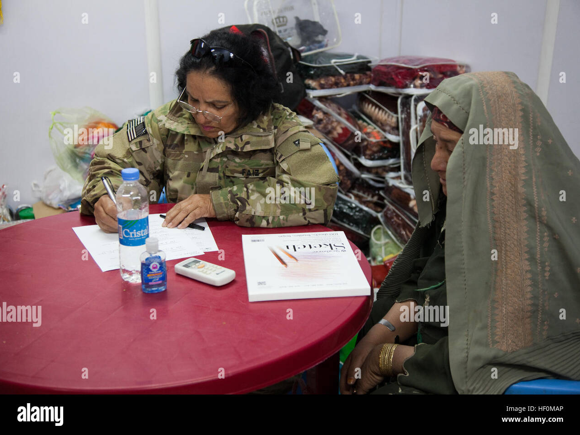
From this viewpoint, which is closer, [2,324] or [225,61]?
[2,324]

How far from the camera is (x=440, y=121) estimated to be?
1404mm

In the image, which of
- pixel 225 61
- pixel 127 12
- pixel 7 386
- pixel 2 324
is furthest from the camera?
pixel 127 12

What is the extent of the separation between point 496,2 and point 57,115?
290cm

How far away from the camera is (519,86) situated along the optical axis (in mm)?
1268

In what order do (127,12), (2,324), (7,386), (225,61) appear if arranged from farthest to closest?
(127,12) → (225,61) → (2,324) → (7,386)

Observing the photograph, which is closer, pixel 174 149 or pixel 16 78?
pixel 174 149

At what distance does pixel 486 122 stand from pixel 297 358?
720 mm

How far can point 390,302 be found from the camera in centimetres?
179

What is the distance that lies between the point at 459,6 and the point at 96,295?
294 cm

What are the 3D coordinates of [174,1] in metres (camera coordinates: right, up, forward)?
(-0.73, 1.37, 3.20)

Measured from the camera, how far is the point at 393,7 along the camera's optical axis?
3.35m

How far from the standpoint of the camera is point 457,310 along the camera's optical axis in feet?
4.07

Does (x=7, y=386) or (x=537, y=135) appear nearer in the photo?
(x=7, y=386)

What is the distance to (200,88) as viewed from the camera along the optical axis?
186 cm

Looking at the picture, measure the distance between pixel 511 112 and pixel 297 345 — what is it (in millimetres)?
763

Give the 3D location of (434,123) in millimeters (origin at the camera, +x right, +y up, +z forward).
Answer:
(412, 267, 1437)

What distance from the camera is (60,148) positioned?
330 cm

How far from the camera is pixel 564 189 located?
1.24 meters

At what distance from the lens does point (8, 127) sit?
11.0ft

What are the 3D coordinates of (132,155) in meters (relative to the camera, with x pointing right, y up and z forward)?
(-0.61, 0.24, 1.96)

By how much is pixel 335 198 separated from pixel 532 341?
82 cm
